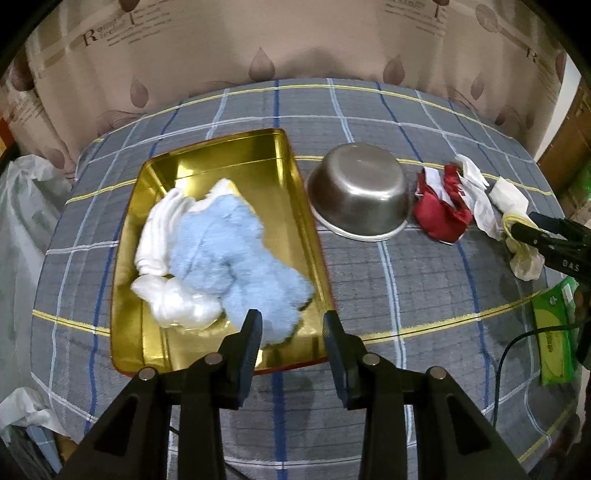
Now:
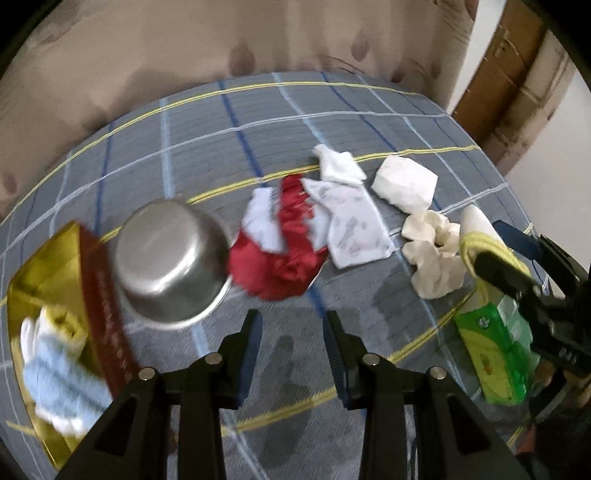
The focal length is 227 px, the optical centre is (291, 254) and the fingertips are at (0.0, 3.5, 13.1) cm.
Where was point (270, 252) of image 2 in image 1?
[446, 203]
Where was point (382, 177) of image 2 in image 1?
[497, 189]
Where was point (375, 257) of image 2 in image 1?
[494, 237]
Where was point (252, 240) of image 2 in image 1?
[433, 193]
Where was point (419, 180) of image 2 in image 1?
[518, 199]
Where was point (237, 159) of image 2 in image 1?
[402, 144]
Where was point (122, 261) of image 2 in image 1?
[339, 170]
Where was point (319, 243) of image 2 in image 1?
[471, 211]
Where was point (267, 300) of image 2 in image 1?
[433, 238]
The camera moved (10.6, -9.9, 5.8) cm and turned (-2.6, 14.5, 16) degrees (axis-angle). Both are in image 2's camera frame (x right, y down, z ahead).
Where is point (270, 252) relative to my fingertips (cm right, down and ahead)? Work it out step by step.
Match in image 1: (446, 203)
Lens distortion: too large to triangulate
Depth ~ 16.9 cm
Right of the camera = (x - centre x) * depth / focal length = (270 - 291) * 16.9 / 227 = -1.6 cm
Down from the camera = (y - centre y) * depth / focal length = (252 - 254) * 16.9 / 227 = -0.1 cm
Offset = (right, down, depth) - fingertips = (-1.6, -0.1, 16.9) - (0.0, 3.5, 13.1) = (-1.6, -3.6, 3.8) cm
Is that point where the fingertips would close? no
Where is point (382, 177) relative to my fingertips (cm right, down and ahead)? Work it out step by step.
Match in image 1: (497, 189)
Lens distortion: too large to triangulate
Depth ~ 22.4 cm
Right of the camera ~ 10.0 cm
Down from the camera ~ -8.5 cm
Offset = (right, down, depth) - fingertips = (10.0, -8.5, 22.4) - (0.0, 3.5, 13.1) = (10.0, -12.0, 9.3) cm
Is that point where the fingertips would close? no
